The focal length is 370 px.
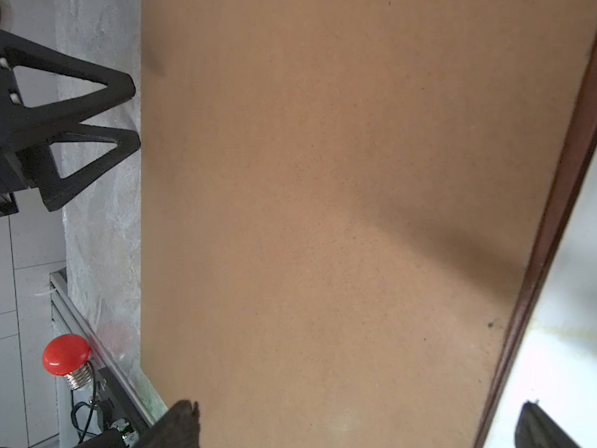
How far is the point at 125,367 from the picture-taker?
0.442 meters

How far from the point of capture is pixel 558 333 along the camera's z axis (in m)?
0.110

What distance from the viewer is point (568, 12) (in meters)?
0.096

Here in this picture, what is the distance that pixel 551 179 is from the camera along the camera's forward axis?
0.106 meters

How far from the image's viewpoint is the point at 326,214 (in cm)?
18.3

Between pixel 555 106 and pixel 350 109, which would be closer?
pixel 555 106

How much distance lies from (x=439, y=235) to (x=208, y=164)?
6.71 inches

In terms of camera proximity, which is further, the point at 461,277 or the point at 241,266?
the point at 241,266

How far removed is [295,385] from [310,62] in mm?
165

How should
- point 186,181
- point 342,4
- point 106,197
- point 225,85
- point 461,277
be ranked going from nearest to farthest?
1. point 461,277
2. point 342,4
3. point 225,85
4. point 186,181
5. point 106,197

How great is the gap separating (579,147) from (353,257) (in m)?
0.102

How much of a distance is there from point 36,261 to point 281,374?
55.1cm

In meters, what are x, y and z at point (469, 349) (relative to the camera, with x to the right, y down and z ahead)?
(0.067, 0.046, 0.135)

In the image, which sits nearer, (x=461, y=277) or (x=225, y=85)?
(x=461, y=277)

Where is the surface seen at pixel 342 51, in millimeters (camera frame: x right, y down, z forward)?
(21, -72, 162)

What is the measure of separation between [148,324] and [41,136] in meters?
0.190

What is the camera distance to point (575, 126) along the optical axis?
0.098 meters

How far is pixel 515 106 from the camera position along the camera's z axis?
0.111 metres

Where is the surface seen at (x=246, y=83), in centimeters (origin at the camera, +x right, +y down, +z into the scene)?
(-2.8, -7.5, 21.6)

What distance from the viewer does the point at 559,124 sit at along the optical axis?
0.102 meters

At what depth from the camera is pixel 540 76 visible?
10.4cm

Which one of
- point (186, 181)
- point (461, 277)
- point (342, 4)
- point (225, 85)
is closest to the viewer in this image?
point (461, 277)

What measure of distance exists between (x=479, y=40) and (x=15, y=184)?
0.278 m
